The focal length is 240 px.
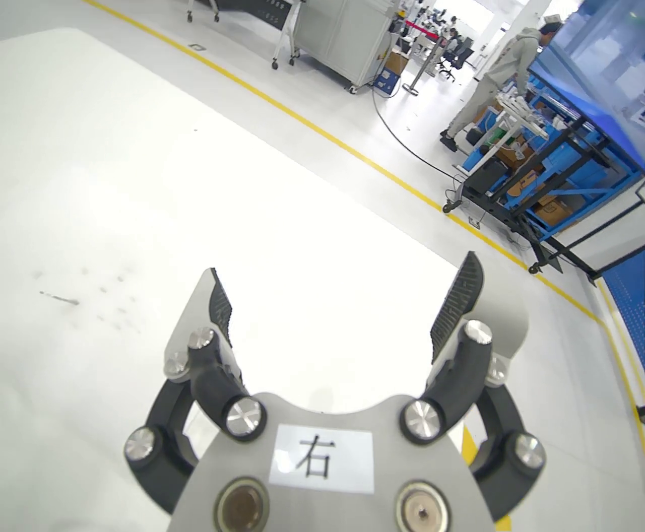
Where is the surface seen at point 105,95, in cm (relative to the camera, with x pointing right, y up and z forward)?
(-34.4, 25.4, 36.5)

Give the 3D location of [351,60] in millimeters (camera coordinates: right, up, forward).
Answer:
(355, 2000, 2452)

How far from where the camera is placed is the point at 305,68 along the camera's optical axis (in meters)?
2.571

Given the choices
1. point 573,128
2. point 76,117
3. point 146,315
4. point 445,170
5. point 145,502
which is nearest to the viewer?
point 145,502

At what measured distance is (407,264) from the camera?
0.402 metres

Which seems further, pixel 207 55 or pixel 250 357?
pixel 207 55

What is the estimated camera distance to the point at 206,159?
0.368m

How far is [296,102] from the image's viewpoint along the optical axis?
6.871ft

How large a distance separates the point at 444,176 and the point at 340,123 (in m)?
1.131

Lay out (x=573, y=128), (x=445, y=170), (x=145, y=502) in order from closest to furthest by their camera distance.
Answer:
(x=145, y=502) < (x=573, y=128) < (x=445, y=170)

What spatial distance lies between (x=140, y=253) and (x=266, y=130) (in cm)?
171.1

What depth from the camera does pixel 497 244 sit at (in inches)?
73.42

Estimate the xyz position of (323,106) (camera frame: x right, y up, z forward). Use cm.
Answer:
(5.7, 136.0, 222.6)

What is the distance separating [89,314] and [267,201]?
0.247 meters

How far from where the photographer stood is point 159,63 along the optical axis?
1726mm

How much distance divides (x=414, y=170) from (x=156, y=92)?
2.181 meters

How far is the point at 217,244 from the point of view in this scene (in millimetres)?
301

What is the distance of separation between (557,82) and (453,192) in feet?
3.373

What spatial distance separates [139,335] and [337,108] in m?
2.565

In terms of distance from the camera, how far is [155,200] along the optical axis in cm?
30.2

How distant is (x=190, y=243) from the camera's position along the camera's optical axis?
0.950ft

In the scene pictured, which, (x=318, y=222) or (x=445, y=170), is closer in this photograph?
(x=318, y=222)

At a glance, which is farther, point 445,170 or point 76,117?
point 445,170
